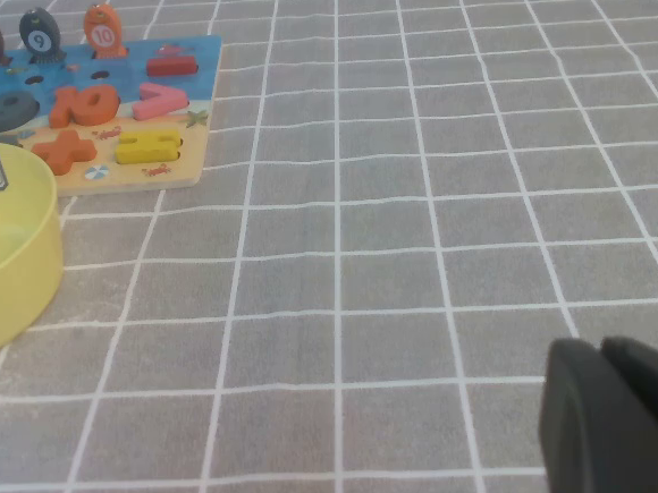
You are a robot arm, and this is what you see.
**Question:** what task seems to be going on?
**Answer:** not clear, maybe handling puzzle pieces

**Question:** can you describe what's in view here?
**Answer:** a grey surface with a grid of pale lines fills most of the view. at the upper left there's a colourful puzzle board with number and symbol pieces, and part of a round yellow container sits at the left edge. a dark, blurry shape, probably part of the gripper, pokes in at the bottom right.

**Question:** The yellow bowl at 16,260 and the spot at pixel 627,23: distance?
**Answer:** 16.6 in.

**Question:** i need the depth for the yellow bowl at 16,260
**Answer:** 10.8 in.

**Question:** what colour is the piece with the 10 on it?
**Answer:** orange

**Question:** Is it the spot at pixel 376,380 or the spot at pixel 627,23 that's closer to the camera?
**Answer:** The spot at pixel 376,380.

